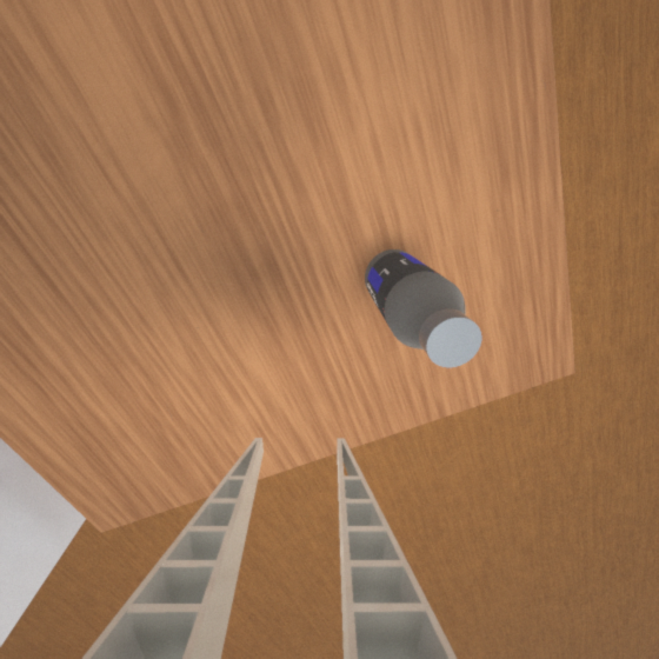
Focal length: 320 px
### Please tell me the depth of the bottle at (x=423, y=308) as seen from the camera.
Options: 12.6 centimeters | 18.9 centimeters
18.9 centimeters

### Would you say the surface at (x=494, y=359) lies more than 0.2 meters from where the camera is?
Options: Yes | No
Yes

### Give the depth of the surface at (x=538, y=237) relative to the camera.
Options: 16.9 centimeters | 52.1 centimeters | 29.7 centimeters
29.7 centimeters

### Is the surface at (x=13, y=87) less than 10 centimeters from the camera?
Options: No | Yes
No

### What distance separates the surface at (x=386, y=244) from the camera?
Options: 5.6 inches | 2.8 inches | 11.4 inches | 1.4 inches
11.4 inches

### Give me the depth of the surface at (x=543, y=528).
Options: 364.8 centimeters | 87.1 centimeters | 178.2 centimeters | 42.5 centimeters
178.2 centimeters

